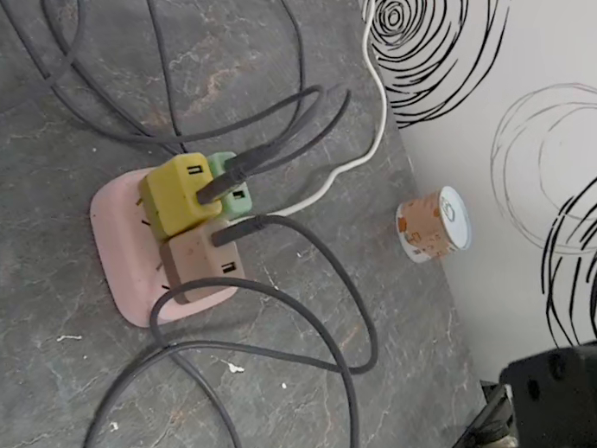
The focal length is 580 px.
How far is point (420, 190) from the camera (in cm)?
84.5
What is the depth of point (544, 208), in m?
0.757
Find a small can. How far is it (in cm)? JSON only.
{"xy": [436, 230], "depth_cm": 68.0}
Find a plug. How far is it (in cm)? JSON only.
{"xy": [171, 183], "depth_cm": 36.4}
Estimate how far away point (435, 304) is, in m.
0.731
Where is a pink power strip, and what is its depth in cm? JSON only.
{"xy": [130, 255], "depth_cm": 36.6}
